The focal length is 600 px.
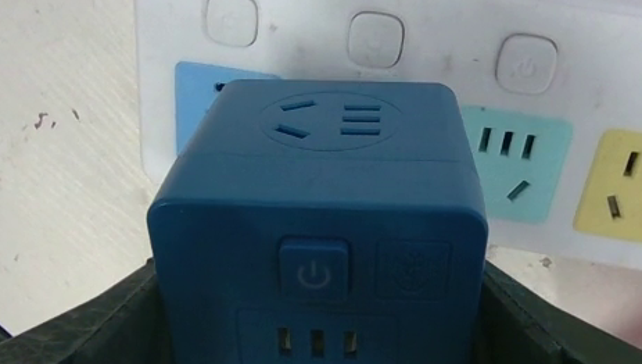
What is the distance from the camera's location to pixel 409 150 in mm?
114

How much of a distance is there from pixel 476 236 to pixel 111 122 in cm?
17.2

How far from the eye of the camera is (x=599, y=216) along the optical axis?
17.7 centimetres

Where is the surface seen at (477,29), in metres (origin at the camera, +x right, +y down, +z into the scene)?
(0.042, -0.041, 0.162)

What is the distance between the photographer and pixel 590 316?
8.96 inches

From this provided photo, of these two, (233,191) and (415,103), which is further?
(415,103)

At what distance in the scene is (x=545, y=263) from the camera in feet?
0.723

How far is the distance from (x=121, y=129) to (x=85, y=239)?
58mm

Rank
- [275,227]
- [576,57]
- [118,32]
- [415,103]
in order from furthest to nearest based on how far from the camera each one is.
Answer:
1. [118,32]
2. [576,57]
3. [415,103]
4. [275,227]

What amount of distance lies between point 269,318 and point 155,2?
10.8 cm

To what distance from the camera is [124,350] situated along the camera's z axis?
9.5 centimetres

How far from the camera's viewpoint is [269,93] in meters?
0.141

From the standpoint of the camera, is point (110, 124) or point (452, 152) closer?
point (452, 152)

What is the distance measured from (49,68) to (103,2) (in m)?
0.036

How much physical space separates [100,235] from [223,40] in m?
0.121

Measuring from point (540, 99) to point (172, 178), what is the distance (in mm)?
107

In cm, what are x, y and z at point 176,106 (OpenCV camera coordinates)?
(-4.5, -2.3, 18.8)

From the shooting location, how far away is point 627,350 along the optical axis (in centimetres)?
8.4

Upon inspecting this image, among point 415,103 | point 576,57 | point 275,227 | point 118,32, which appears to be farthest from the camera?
point 118,32

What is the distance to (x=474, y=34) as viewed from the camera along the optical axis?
162mm

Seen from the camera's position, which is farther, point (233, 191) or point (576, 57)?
point (576, 57)

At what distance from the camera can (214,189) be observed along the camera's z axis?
10.3cm

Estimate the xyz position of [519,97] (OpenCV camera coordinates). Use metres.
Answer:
(0.055, -0.023, 0.167)
